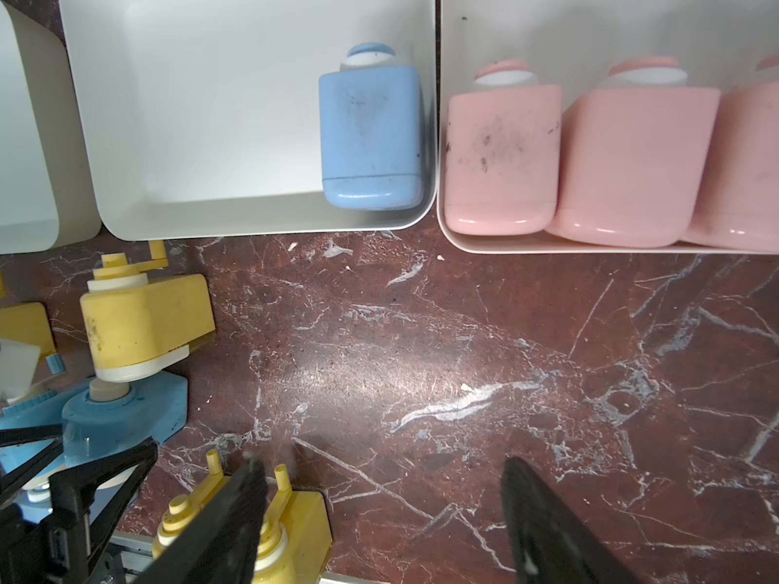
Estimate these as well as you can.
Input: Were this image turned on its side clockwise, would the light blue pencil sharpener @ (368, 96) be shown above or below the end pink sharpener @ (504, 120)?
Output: above
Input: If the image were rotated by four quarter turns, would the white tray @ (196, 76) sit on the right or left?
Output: left
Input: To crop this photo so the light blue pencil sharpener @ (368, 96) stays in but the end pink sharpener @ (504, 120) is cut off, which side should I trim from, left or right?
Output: right
